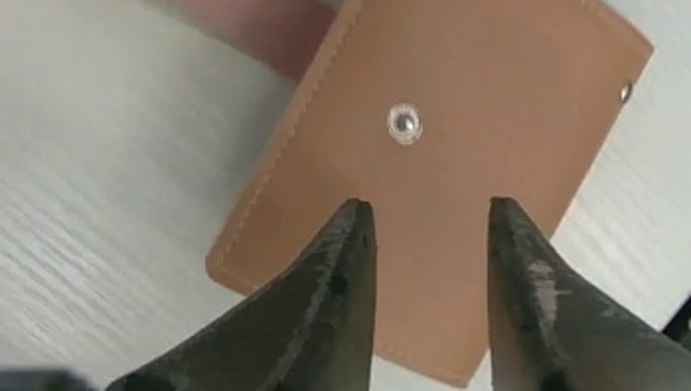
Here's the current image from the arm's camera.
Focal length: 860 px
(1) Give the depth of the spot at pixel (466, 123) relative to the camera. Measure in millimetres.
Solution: 205 millimetres
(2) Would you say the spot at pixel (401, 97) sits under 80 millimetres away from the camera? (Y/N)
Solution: N
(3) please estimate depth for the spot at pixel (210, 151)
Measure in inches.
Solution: 8.6 inches
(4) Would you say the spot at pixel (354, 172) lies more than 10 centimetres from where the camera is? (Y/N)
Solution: Y
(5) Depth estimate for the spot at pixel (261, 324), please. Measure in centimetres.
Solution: 9.4 centimetres
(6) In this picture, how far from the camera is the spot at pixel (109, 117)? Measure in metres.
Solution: 0.214 metres
